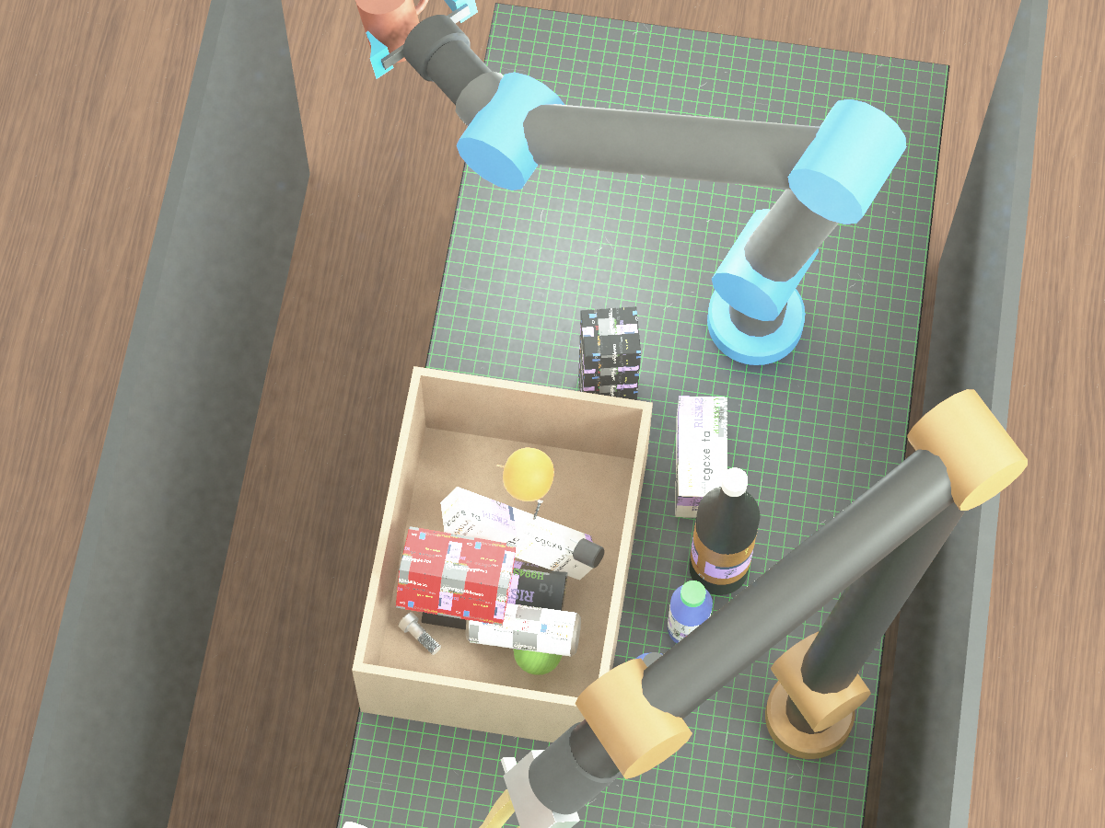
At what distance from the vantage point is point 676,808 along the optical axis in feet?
10.696

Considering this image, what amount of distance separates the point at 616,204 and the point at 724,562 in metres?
0.582

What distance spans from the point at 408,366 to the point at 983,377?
1159 millimetres

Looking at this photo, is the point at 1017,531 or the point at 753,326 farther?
the point at 1017,531

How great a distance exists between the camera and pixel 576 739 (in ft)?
8.899

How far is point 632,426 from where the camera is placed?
10.953 feet

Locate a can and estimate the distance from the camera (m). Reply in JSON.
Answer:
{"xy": [530, 630], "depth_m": 3.200}

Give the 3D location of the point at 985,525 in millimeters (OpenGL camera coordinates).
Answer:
(503, -130, -3092)

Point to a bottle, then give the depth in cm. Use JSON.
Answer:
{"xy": [725, 534], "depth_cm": 318.7}

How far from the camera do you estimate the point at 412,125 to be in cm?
433.3

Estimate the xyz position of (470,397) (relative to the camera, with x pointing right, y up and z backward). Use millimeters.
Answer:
(-103, 20, -3340)

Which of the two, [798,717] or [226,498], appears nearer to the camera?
[798,717]

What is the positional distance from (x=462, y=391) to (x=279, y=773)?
856 millimetres

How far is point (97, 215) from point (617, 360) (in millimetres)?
1294

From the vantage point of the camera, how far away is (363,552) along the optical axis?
404.3cm

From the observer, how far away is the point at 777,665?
3154mm

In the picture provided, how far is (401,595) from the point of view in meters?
3.186

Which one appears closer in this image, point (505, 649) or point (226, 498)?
point (505, 649)

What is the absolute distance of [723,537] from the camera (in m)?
3.191
